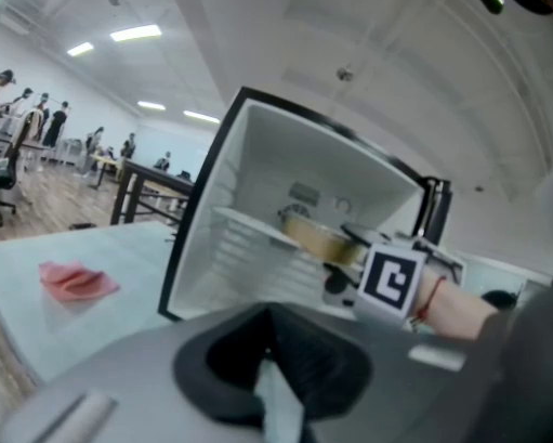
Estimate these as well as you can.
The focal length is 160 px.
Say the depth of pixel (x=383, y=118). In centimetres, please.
Approx. 226.2 centimetres
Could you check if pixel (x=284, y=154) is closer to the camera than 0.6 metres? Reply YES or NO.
YES
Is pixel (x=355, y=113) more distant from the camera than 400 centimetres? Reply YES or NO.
NO
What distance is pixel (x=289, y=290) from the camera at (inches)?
Approx. 18.4 inches
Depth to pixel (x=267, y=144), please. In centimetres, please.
Approx. 33.6 centimetres
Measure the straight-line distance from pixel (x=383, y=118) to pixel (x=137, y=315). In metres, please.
Approx. 3.526 metres
